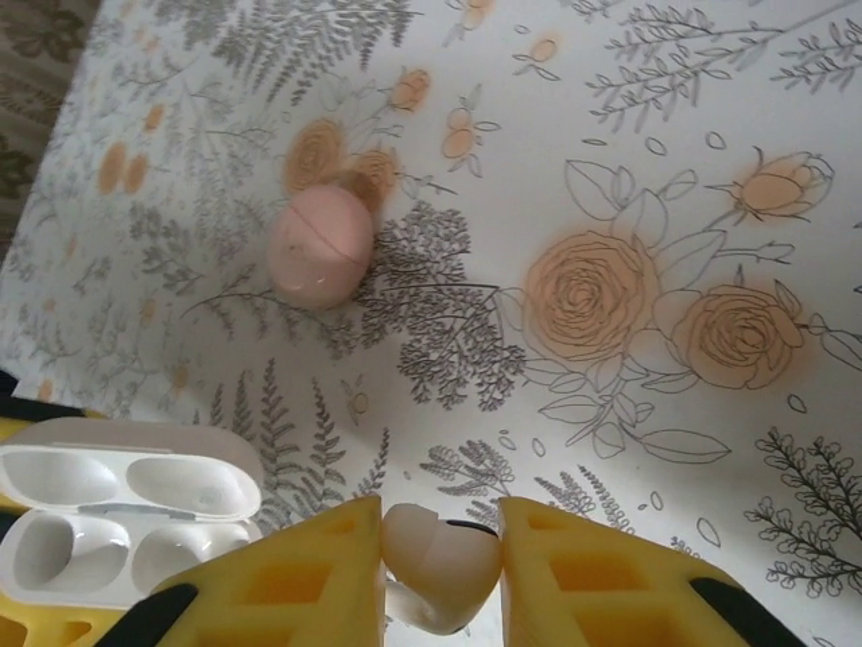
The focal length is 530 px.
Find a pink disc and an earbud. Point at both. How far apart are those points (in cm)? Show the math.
Pink disc: pixel (319, 245), depth ≈ 19.5 cm
Earbud: pixel (438, 562), depth ≈ 8.3 cm
Offset across the image ≈ 7.9 cm
Depth offset = 19.5 − 8.3 = 11.2 cm
Straight-line distance = √(offset across the image² + depth offset²) = √(7.9² + 11.2²) = 13.7 cm
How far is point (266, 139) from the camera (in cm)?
26.5
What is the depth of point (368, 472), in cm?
18.9
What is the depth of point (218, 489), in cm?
11.4
